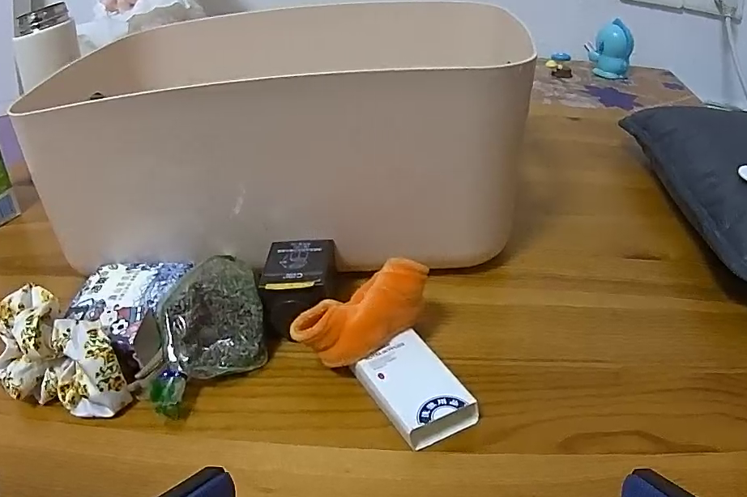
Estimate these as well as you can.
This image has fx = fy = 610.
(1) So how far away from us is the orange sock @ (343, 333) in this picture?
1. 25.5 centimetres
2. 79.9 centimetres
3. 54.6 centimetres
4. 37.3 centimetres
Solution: 1.
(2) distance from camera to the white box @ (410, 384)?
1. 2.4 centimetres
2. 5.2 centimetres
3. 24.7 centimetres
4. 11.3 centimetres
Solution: 3.
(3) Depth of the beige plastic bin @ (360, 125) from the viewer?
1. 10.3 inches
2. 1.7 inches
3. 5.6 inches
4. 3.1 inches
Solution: 1.
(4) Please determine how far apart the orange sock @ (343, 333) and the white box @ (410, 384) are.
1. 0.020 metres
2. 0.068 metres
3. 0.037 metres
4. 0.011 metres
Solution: 3.
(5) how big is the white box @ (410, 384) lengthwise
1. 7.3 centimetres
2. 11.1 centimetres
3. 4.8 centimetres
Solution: 3.
